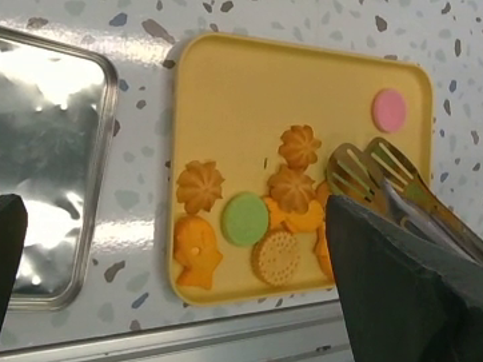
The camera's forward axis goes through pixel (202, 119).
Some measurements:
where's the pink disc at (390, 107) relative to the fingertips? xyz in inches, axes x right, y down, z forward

(7.9, -1.4, 15.0)

